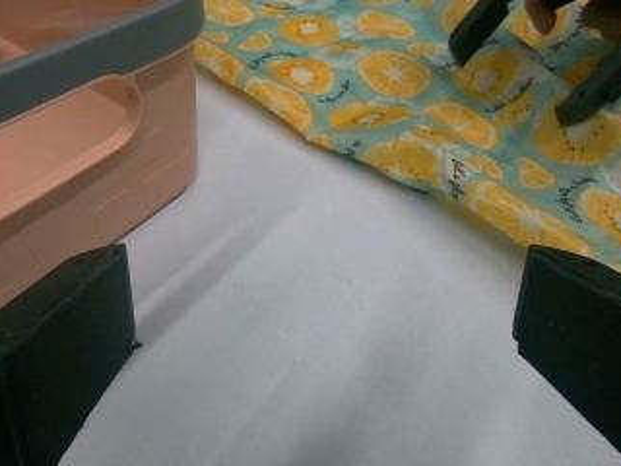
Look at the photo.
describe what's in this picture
A pink bin with a grey rim sits at the left on a white surface, with a teal and yellow citrus-print cloth at the upper right and dark gripper jaws at both sides.
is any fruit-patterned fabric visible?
Yes, there's fabric with a fruit print at the top right.
What's the distance to the cloth at x=418, y=107 from the camera position (cm)? Just the number.
26.7
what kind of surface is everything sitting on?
A plain white, slightly creased surface.
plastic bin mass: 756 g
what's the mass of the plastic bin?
756 g
